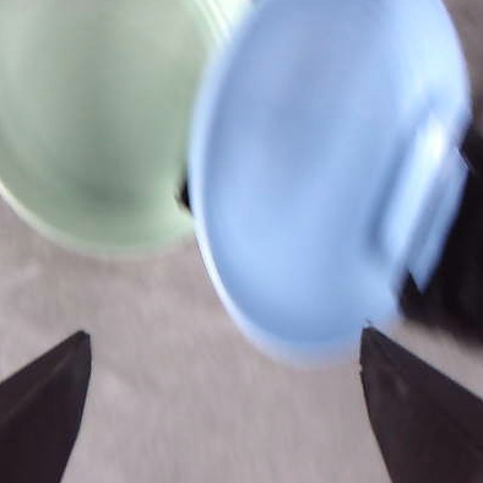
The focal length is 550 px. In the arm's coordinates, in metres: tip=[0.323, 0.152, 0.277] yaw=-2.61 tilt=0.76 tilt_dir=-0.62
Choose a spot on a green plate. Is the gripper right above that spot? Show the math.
Green plate: pixel (92, 83)
Spot straight below the gripper: (365, 377)
Gap right in the image ≈ -0.133 m
Gap up in the image ≈ 0.164 m
Image right, in the arm's axes = (cos(yaw), sin(yaw)) = (cos(-2.61), sin(-2.61)) = (-0.862, -0.507)
Image up, in the arm's axes = (-sin(yaw), cos(yaw)) = (0.507, -0.862)
Move = gap right × image right + gap up × image up = -0.133 × (-0.862, -0.507) + 0.164 × (0.507, -0.862) = (0.198, -0.074) m
New position = tip + move = (0.323, 0.152) + (0.198, -0.074) = (0.521, 0.078) m
Length of the move = √(0.198² + (-0.074)²) = 0.211 m
Lined up (within 0.02 m)? 0.211 ≥ 0.02, so no
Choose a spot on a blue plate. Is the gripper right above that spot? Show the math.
Blue plate: pixel (324, 144)
Spot straight below the gripper: (365, 377)
Gap right in the image ≈ -0.004 m
Gap up in the image ≈ 0.123 m
Image right, in the arm's axes = (cos(yaw), sin(yaw)) = (cos(-2.61), sin(-2.61)) = (-0.862, -0.507)
Image up, in the arm's axes = (-sin(yaw), cos(yaw)) = (0.507, -0.862)
Move = gap right × image right + gap up × image up = -0.004 × (-0.862, -0.507) + 0.123 × (0.507, -0.862) = (0.066, -0.104) m
New position = tip + move = (0.323, 0.152) + (0.066, -0.104) = (0.389, 0.048) m
Length of the move = √(0.066² + (-0.104)²) = 0.123 m
Lined up (within 0.02 m)? 0.123 ≥ 0.02, so no
